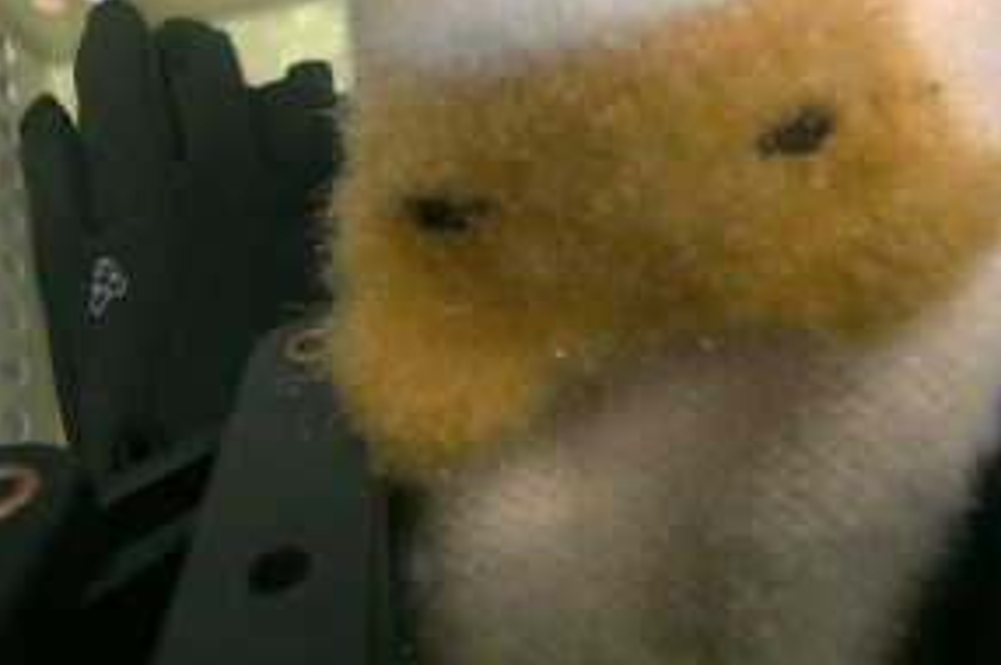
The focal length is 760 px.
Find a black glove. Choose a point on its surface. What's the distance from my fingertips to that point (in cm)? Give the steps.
Where the fingertips would meet: pixel (638, 258), depth ≈ 11.2 cm
Black glove: pixel (176, 187), depth ≈ 20.7 cm
Forward = object depth − fingertip depth = 20.7 − 11.2 = 9.5 cm
Right of the fingertips ≈ -11.8 cm
Down from the fingertips ≈ -1.8 cm
Distance = √(forward² + right² + down²) = √(9.5² + (-11.8)² + (-1.8)²) = 15.3 cm
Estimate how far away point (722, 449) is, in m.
0.06
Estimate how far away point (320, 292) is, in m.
0.20
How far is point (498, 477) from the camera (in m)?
0.06
